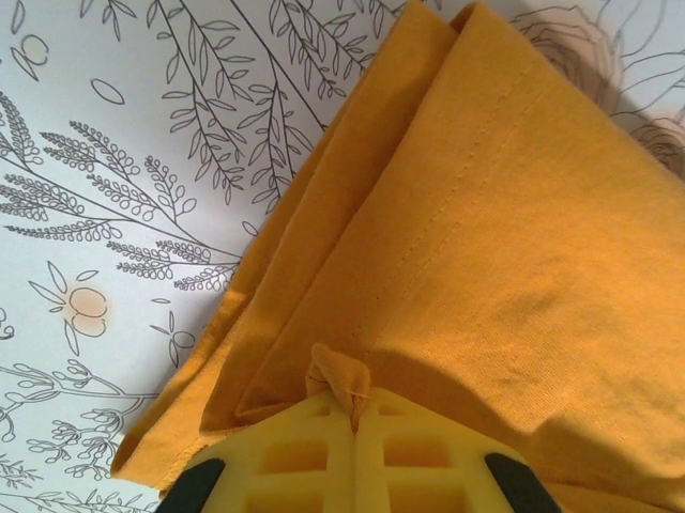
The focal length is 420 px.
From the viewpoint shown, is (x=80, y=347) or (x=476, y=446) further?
(x=80, y=347)

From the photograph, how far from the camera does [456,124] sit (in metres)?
0.09

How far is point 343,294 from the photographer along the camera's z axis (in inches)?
4.03

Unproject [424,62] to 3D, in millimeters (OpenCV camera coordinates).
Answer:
(18, -44, 93)

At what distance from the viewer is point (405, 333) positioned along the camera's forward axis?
0.11 meters

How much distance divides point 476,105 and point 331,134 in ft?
0.11

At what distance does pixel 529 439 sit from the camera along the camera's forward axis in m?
0.12

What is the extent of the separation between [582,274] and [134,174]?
121 millimetres

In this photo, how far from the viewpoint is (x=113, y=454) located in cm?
14.9

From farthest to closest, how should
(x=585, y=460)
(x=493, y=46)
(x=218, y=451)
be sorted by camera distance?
(x=585, y=460)
(x=493, y=46)
(x=218, y=451)

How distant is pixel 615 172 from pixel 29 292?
0.530 feet

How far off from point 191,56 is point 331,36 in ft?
0.11

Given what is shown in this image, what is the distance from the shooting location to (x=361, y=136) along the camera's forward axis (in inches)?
3.82

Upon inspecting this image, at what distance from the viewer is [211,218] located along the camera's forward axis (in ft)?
0.38

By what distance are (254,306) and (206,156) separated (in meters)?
0.04

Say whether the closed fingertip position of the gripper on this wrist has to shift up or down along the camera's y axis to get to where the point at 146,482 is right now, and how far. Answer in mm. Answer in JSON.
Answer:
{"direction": "down", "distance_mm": 42}

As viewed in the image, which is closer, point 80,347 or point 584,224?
point 584,224

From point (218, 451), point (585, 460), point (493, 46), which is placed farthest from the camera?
point (585, 460)

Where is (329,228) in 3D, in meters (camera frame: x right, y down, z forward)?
(-0.004, -0.007, 0.102)

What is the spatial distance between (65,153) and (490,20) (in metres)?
0.10

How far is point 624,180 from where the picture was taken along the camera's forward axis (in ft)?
0.33

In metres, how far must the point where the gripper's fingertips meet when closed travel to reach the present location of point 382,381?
0.02

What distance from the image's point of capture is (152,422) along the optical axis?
0.424ft

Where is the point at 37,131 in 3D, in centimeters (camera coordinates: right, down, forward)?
(-7.6, -3.1, 10.2)

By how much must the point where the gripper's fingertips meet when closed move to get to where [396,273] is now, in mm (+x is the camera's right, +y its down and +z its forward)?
(10, -30, 7)

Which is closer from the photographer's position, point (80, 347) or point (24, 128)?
point (24, 128)

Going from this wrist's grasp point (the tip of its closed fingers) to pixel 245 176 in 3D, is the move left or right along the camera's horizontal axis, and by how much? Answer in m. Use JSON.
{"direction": "left", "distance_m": 0.028}
